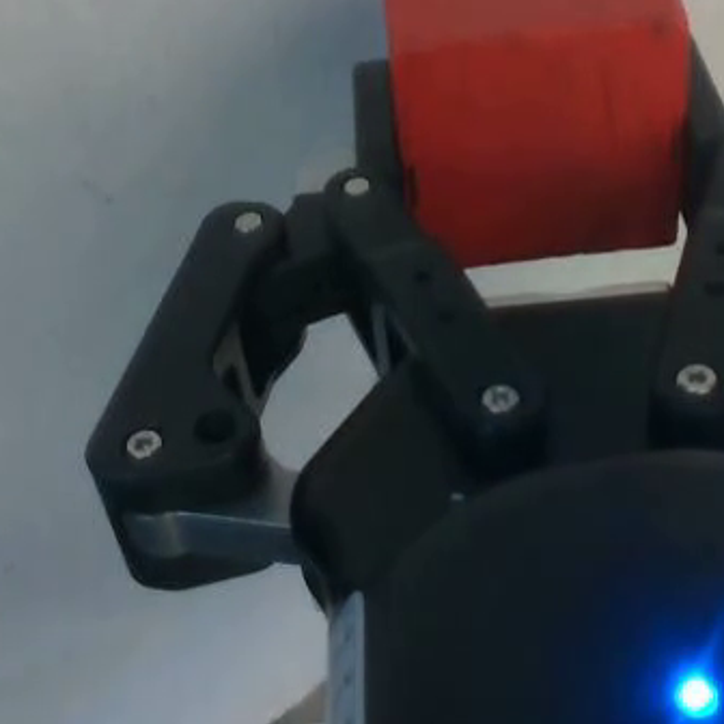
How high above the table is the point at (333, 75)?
about 0.000 m
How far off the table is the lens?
about 0.307 m
